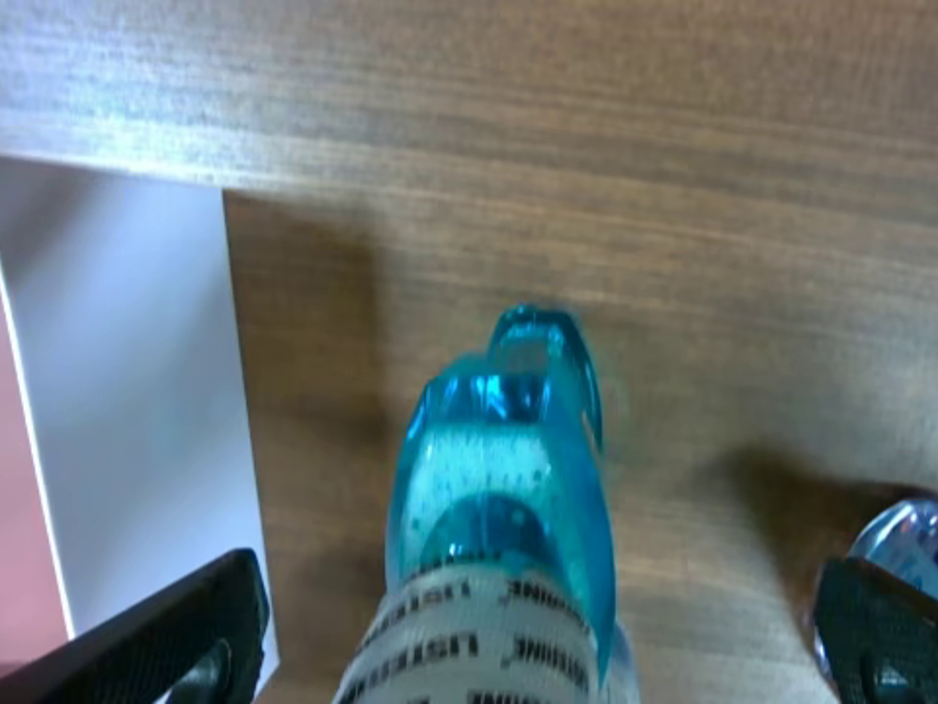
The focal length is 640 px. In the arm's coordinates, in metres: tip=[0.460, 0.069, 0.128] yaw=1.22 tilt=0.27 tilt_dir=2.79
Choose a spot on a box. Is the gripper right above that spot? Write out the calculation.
Box: pixel (100, 495)
Going straight down, the gripper lands at: (555, 583)
Gap right in the picture: about -0.117 m
Gap up in the picture: about -0.014 m (measured parallel to the ground, though from here the point appears above the landing spot)
Picture right, in the arm's axes = (cos(yaw), sin(yaw)) = (cos(1.22), sin(1.22)) = (0.344, 0.939)
Picture up, in the arm's axes = (-sin(yaw), cos(yaw)) = (-0.939, 0.344)
Move = gap right * picture right + gap up * picture up = -0.117 * (0.344, 0.939) + (-0.014) * (-0.939, 0.344) = (-0.027, -0.115) m
New position = tip + move = (0.460, 0.069) + (-0.027, -0.115) = (0.433, -0.046) m
Length of the move = sqrt((-0.027)^2 + (-0.115)^2) = 0.118 m
Lined up (within 0.02 m)? 0.118 >= 0.02, so no
